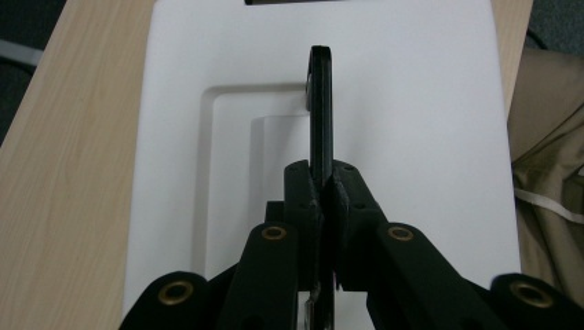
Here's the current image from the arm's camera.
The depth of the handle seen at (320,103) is 11 cm.
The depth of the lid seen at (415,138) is 18 cm.
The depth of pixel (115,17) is 42 cm.
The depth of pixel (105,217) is 37 cm.
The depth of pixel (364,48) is 19 cm.
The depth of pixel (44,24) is 133 cm.
